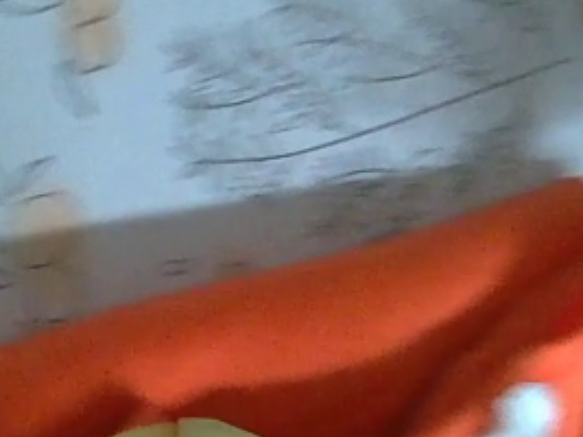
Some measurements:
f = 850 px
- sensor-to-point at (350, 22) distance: 18 cm
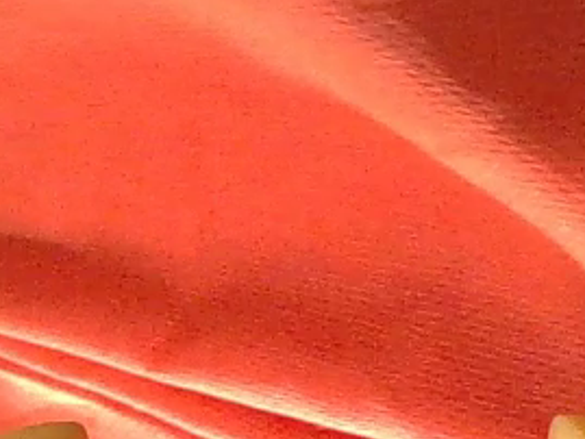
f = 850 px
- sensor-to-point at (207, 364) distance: 15 cm
